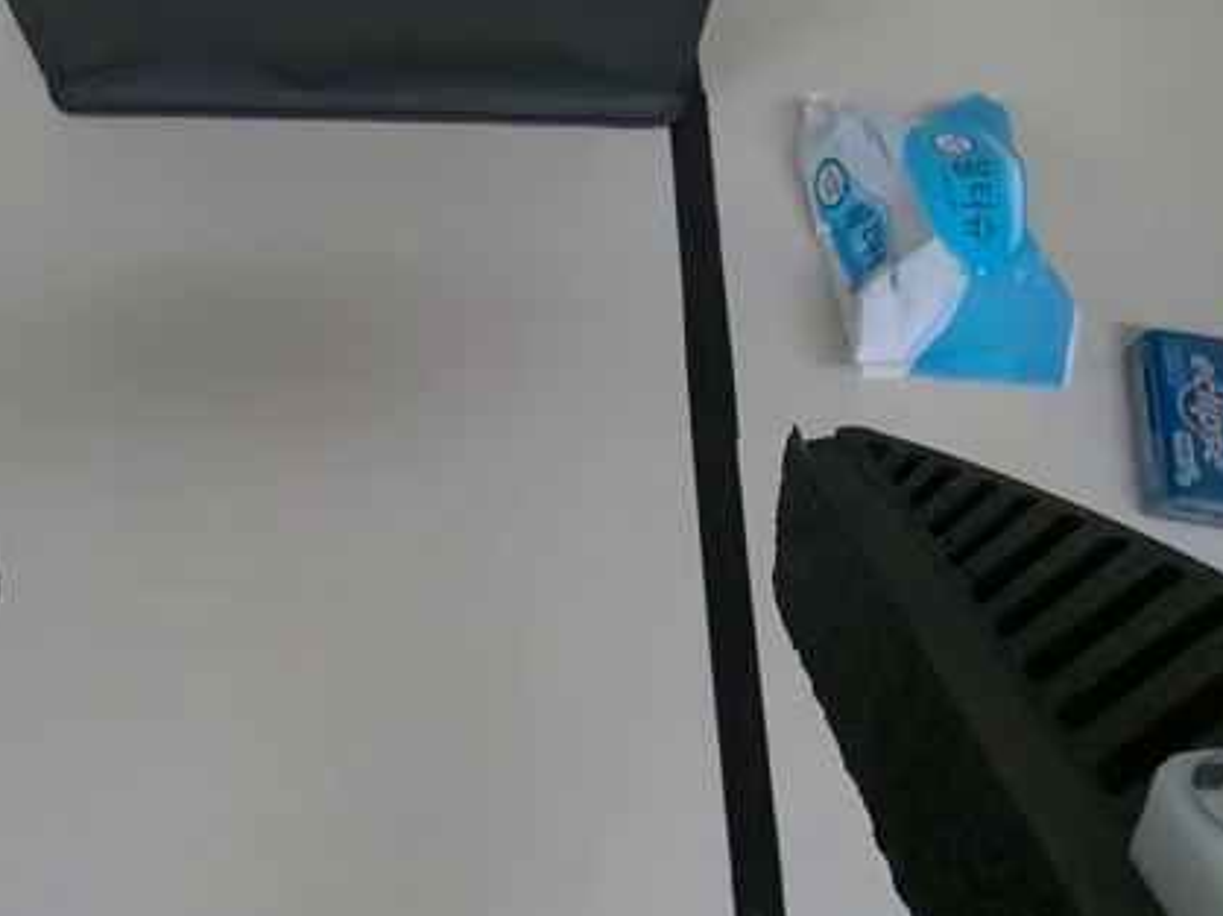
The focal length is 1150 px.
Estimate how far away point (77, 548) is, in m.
0.444
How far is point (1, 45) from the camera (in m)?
0.549
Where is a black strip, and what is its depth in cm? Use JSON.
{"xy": [724, 513], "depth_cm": 45.6}
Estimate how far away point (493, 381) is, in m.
0.478
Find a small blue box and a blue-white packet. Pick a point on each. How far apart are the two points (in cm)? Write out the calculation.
Small blue box: pixel (1192, 428), depth ~ 45.5 cm
Blue-white packet: pixel (946, 250), depth ~ 44.0 cm
Difference across the image ~ 12.6 cm
Depth difference = 45.5 - 44.0 = 1.5 cm
Total distance = sqrt(difference across the image**2 + depth difference**2) = sqrt(12.6**2 + 1.5**2) = 12.7 cm
